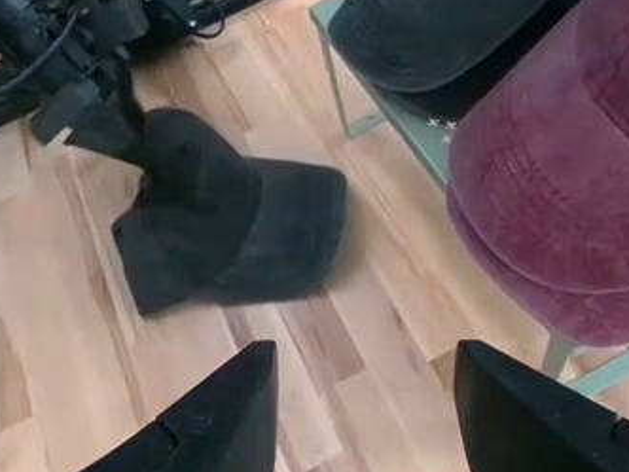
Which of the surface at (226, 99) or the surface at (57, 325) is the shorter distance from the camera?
The surface at (57, 325).
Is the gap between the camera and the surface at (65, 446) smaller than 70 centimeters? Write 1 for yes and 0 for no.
1
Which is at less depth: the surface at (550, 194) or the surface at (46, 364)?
The surface at (550, 194).
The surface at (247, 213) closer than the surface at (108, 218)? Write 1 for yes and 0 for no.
1
